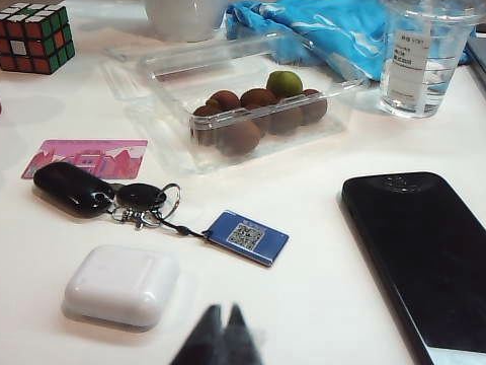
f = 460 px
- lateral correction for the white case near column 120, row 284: Left.
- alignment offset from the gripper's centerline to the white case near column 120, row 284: 7.1 cm to the left and 10.8 cm down.
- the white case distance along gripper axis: 11.3 cm.
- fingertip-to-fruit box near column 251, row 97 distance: 33.1 cm.
